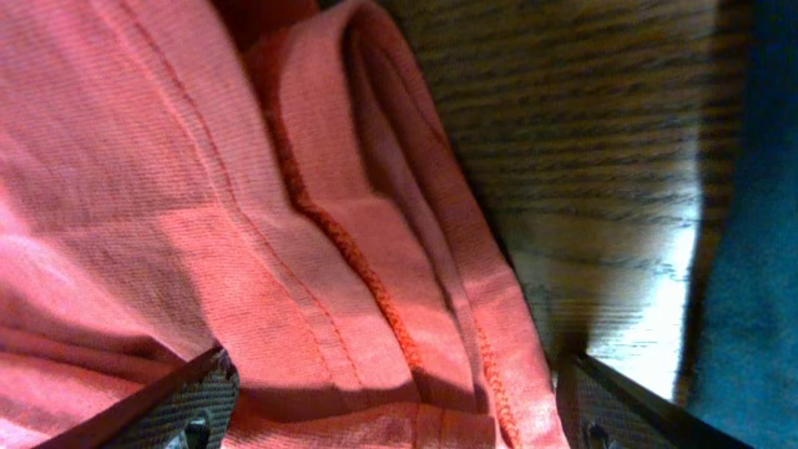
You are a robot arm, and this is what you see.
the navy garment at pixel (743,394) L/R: right
